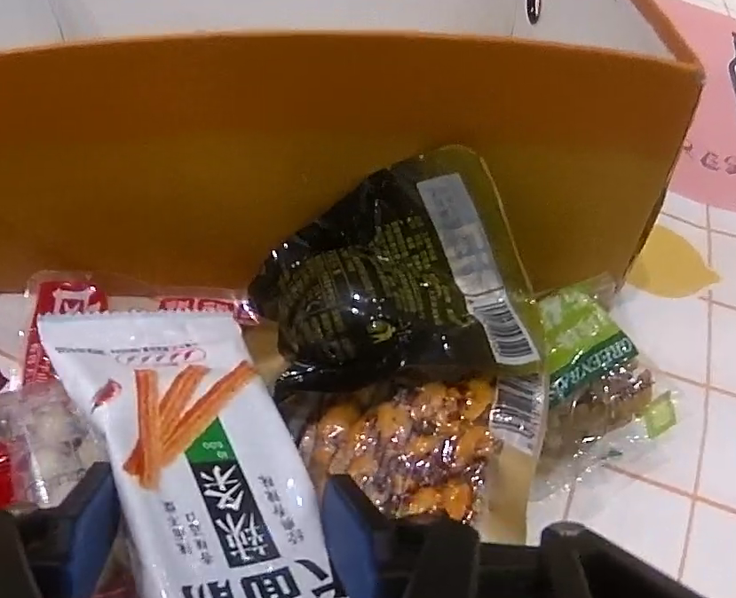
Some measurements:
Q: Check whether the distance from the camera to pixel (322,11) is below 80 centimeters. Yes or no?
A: Yes
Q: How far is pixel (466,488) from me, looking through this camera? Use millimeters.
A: 166 millimeters
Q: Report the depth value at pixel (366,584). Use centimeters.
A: 9.8 centimeters
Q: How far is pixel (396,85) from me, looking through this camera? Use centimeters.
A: 18.1 centimeters
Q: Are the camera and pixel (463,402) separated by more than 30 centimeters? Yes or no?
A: No
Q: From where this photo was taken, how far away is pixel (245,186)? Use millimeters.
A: 208 millimeters
